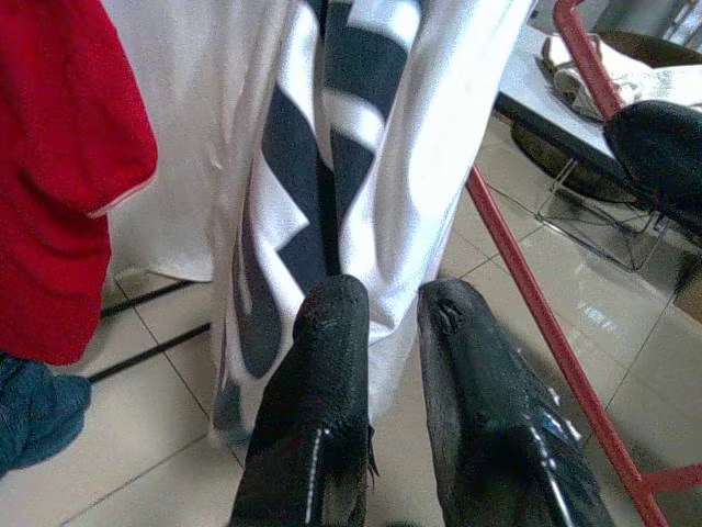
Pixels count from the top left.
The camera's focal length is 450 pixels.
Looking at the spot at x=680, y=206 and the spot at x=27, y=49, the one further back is the spot at x=27, y=49.
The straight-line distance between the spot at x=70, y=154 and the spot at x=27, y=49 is 4.0 inches.
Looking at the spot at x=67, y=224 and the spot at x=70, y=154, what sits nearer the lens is the spot at x=70, y=154.
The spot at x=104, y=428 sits 31.2 inches from the camera.
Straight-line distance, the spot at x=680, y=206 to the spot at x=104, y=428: 35.8 inches.
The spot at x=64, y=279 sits 23.7 inches from the camera.
